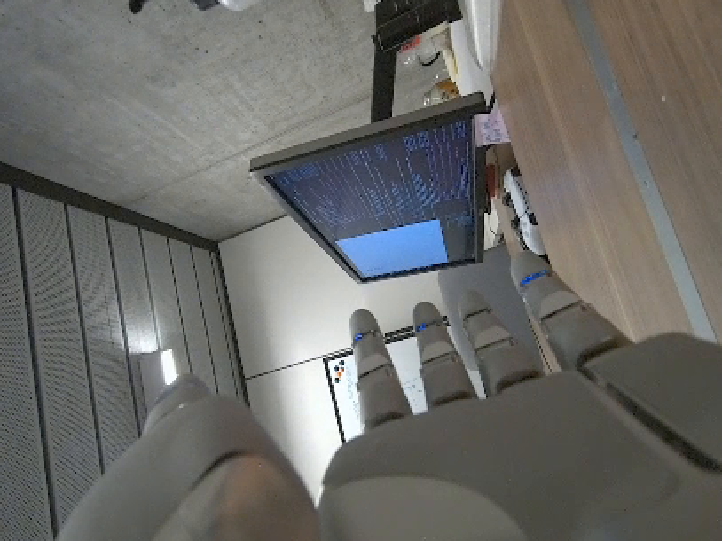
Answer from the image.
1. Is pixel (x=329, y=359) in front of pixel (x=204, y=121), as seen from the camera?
No
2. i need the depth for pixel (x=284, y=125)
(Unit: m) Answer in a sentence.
The depth at pixel (x=284, y=125) is 1.72 m.
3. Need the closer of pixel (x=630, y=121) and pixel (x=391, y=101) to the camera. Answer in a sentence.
Between pixel (x=630, y=121) and pixel (x=391, y=101), the lens is nearest to pixel (x=630, y=121).
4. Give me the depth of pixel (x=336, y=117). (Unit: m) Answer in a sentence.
Pixel (x=336, y=117) appears at a camera distance of 1.79 m.
